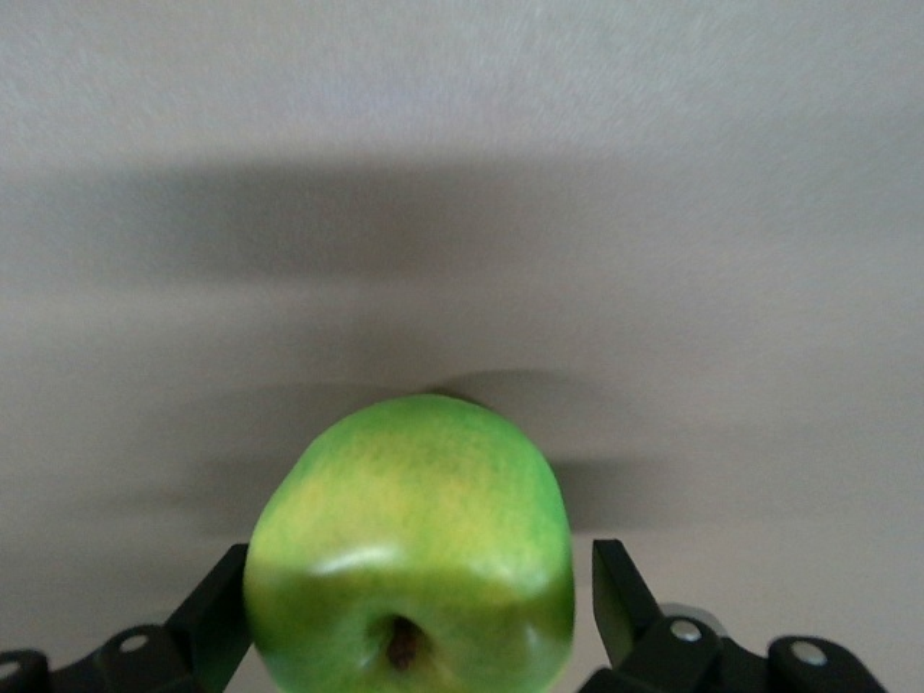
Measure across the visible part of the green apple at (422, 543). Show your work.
Real size ≈ 7.4 cm
Endpoints: (250, 543), (569, 543)
Apparent size = 569 - 250 = 319 px
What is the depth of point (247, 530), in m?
0.186
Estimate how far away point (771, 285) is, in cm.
15.2
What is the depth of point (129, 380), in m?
0.165
